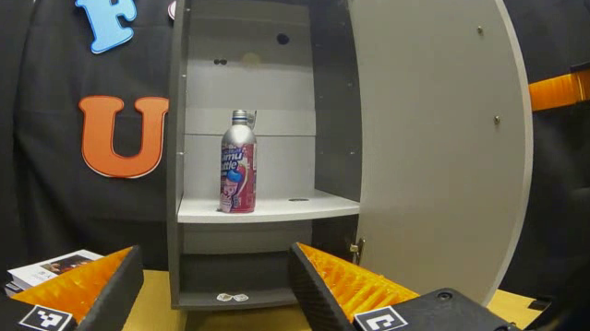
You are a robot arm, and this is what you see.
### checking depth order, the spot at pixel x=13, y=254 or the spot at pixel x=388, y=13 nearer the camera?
the spot at pixel x=388, y=13

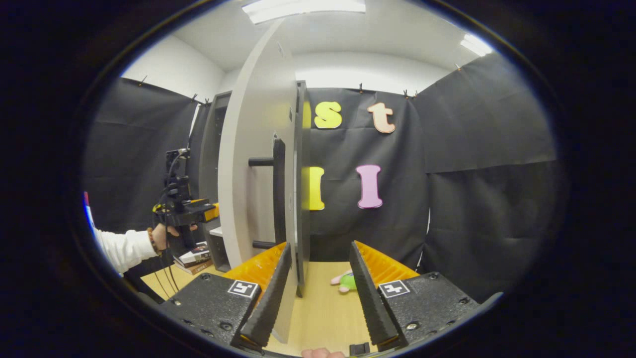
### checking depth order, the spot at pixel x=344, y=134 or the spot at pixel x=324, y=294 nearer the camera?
the spot at pixel x=324, y=294

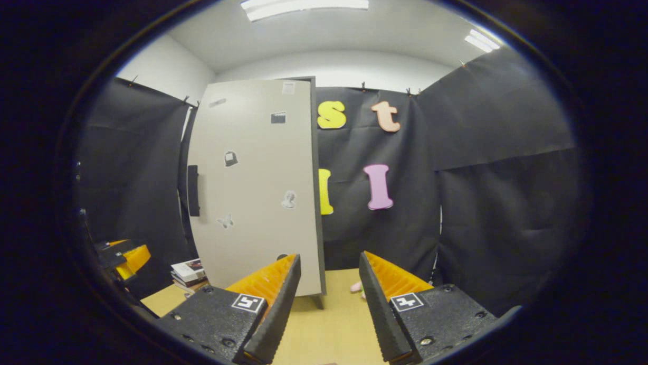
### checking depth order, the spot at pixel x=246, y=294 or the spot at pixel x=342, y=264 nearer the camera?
the spot at pixel x=246, y=294

